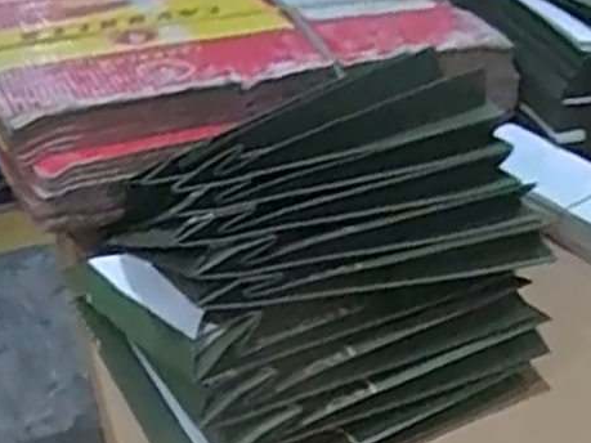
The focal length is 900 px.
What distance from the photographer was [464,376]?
634 millimetres

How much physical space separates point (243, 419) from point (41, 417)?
3.564 feet

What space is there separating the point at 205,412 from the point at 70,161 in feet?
0.941

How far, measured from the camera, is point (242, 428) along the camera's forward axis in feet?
1.873

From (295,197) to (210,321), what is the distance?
103 mm

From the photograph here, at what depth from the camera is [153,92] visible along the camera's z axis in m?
0.788

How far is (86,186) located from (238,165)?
0.181 metres

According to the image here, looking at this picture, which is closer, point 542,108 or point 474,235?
point 474,235

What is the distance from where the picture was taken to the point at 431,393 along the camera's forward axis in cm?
62.4

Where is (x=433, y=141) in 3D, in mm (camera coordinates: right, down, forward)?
(103, -60, 664)

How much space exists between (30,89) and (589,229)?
1.604ft

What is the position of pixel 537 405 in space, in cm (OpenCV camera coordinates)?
(17.7, 13.5, 64.5)

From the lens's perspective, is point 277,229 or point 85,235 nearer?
point 277,229

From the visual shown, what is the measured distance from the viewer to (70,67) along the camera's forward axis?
81.5cm

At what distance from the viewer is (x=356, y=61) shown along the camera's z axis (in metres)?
0.848

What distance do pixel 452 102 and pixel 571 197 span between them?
19.1cm

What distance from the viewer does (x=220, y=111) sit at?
79.7cm

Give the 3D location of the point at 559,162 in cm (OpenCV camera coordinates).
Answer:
(25.5, -5.7, 85.0)

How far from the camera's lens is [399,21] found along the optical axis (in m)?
0.926

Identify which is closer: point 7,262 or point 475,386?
point 475,386

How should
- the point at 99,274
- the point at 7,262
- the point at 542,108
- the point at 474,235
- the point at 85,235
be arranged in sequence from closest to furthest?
the point at 474,235, the point at 99,274, the point at 85,235, the point at 542,108, the point at 7,262

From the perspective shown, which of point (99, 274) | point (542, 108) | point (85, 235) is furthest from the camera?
point (542, 108)

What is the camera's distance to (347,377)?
59.5cm
